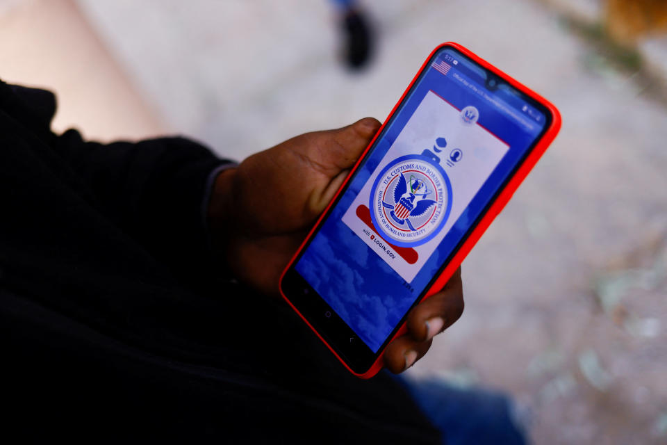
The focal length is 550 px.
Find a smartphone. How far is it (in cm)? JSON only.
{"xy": [416, 204], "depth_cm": 28.4}
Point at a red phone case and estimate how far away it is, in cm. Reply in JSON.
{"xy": [486, 217], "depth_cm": 26.5}
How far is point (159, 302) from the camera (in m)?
0.278
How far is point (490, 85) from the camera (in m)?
0.266
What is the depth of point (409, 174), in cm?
28.8
